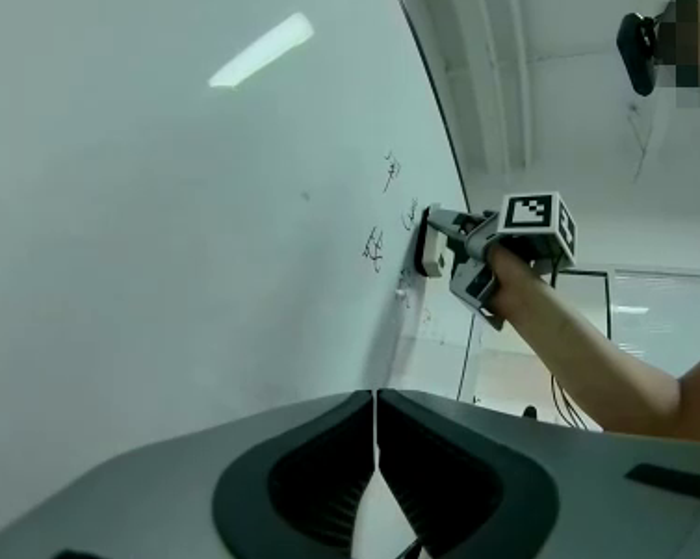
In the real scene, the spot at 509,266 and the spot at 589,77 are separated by 245.4 cm, point to point.
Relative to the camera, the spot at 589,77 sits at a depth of 137.3 cm.
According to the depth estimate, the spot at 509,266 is 28.5 cm from the camera.
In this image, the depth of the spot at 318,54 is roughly 20.4 cm.
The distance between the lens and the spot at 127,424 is 11.6 cm.
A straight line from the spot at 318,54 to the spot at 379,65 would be 12.4 cm long.
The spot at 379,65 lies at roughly 28.8 cm from the camera.
